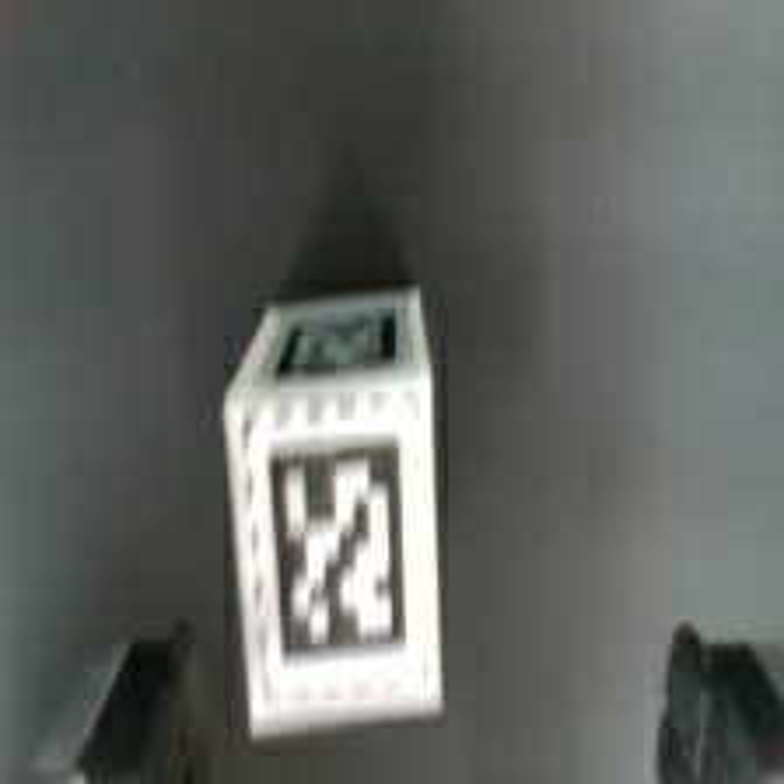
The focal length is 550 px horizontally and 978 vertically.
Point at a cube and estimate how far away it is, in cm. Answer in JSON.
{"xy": [327, 411], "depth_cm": 8.3}
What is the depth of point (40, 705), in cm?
12.4
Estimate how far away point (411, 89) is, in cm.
10.4
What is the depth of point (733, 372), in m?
0.12
